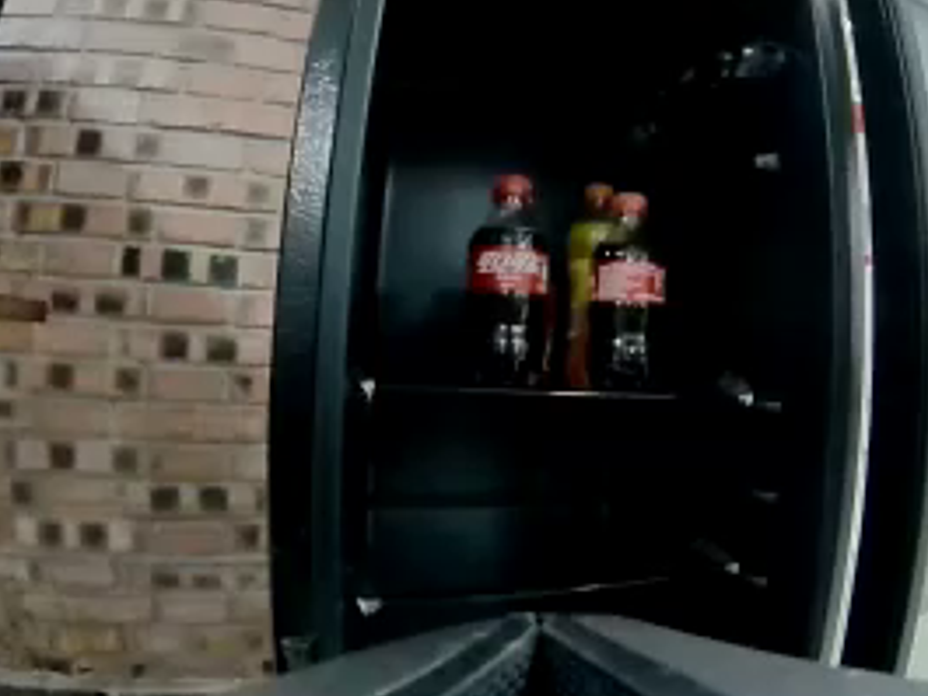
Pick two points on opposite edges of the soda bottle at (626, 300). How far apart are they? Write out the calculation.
Actual span ≈ 16.1 cm
Endpoints: (615, 390), (640, 196)
Apparent span = √((640 - 615)² + (390 - 196)²) = 196 px
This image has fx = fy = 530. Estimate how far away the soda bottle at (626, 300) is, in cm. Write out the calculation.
Distance from the camera = focal length · actual span / apparent span = 530 · 16.1 / 196 = 43.5 cm
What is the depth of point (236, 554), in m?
0.752
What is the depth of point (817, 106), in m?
0.345
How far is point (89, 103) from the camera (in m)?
0.643
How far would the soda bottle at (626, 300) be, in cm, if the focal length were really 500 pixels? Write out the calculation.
Distance from the camera = focal length · actual span / apparent span = 500 · 16.1 / 196 = 41.1 cm
